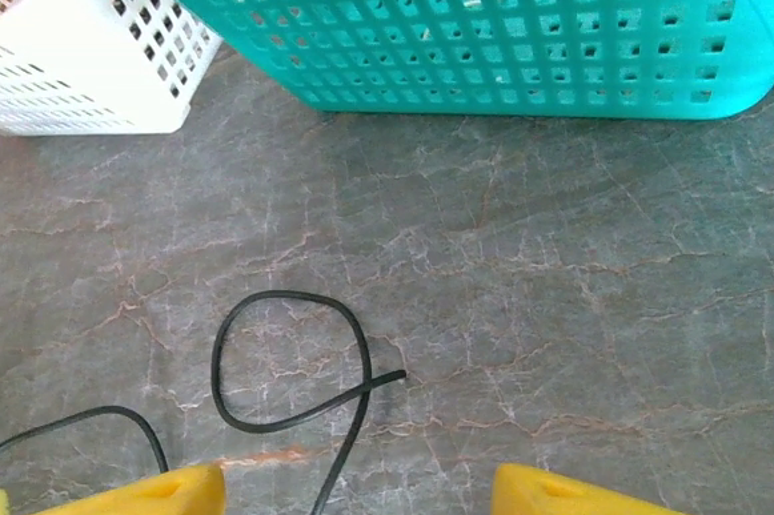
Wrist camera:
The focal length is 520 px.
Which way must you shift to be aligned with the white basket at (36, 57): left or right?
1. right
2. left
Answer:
2
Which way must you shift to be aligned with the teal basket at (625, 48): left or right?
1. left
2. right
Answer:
2
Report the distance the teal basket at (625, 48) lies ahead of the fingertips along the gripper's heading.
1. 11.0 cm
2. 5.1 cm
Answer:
1
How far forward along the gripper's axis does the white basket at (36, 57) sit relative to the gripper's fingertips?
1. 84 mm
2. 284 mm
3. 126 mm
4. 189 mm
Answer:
4
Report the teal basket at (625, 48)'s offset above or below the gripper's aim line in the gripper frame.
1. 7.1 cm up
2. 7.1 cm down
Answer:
1
